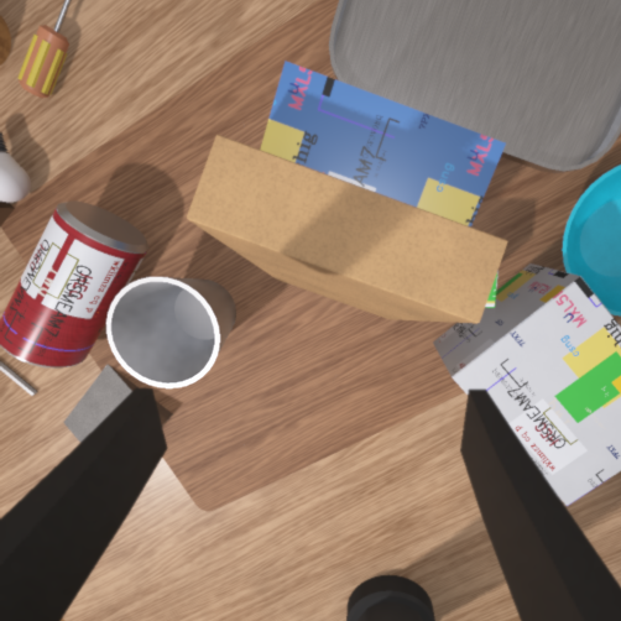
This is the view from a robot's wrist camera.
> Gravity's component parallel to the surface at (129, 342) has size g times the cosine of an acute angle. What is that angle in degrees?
Roughly 10°
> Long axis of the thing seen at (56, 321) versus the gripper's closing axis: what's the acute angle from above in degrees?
Roughly 54°
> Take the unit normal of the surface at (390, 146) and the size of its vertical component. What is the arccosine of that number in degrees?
Roughly 0°
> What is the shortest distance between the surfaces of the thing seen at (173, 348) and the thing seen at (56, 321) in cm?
Roughly 2.3 cm
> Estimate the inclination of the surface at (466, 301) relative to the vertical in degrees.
Roughly 76°
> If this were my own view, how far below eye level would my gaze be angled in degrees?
Roughly 75°
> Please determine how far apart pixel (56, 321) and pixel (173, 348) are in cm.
Roughly 8.4 cm
